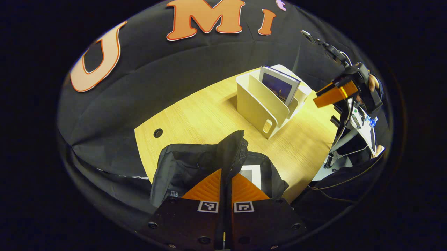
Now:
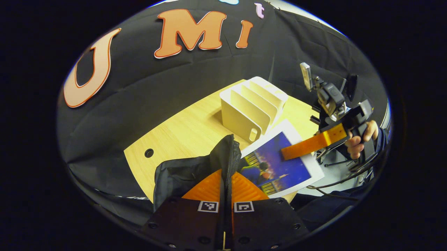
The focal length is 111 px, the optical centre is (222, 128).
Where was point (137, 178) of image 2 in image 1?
[143, 158]
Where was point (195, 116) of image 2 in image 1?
[209, 99]
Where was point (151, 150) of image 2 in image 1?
[160, 130]
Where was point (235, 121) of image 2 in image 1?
[250, 108]
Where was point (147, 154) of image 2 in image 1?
[156, 134]
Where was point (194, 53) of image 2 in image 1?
[211, 36]
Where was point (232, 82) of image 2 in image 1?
[252, 68]
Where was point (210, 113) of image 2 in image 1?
[225, 97]
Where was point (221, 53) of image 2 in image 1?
[242, 38]
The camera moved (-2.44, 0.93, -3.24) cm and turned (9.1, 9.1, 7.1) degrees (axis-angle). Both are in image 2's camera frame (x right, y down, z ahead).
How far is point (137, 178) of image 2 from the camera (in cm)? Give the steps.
Match in image 1: (143, 158)
Lens distortion: too large to triangulate
Depth ≈ 38.0 cm
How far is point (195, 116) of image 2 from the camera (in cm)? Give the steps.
Match in image 1: (209, 99)
Lens distortion: small
Without the rotation = (209, 99) rotated by (-9.1, -9.1, -7.1) degrees = (189, 119)
Disparity in x = 189 - 195 = -6 px, too small to triangulate
Depth ≈ 67.0 cm
